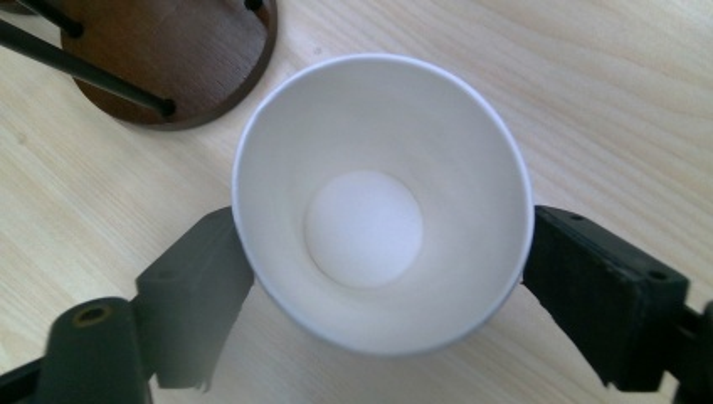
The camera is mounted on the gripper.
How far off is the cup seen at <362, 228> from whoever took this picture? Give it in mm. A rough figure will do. 134 millimeters
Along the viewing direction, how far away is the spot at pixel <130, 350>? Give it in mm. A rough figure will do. 54 millimeters
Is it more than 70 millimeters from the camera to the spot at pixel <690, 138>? yes
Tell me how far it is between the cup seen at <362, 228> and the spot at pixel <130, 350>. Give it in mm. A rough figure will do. 89 millimeters
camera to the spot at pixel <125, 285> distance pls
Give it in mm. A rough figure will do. 177 millimeters
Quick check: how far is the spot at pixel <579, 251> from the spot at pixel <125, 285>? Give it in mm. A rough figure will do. 191 millimeters
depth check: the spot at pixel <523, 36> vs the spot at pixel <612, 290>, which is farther the spot at pixel <523, 36>
